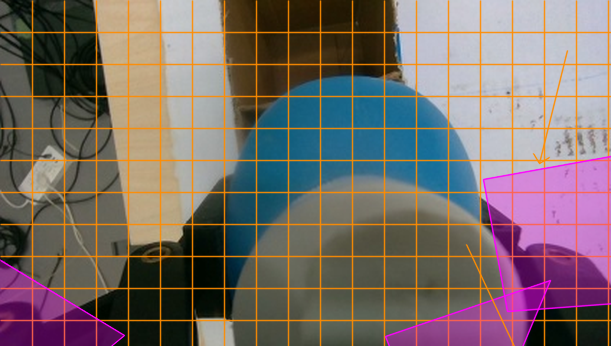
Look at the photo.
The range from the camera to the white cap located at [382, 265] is 5.8 cm.
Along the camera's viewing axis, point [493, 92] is 32.3 cm out.
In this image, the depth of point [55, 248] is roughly 114.2 cm.
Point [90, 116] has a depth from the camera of 107.1 cm.
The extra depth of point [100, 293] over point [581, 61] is 82.6 cm.
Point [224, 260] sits 8.5 cm from the camera.
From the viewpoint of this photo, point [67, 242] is 113.3 cm away.
